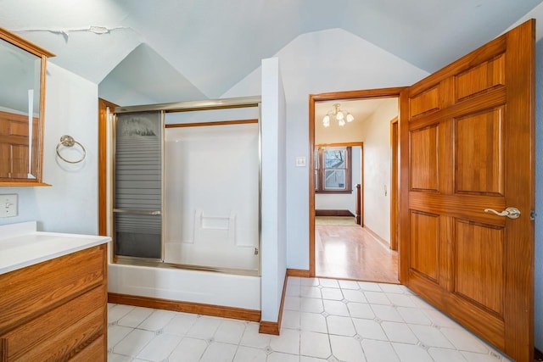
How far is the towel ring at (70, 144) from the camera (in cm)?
127.5
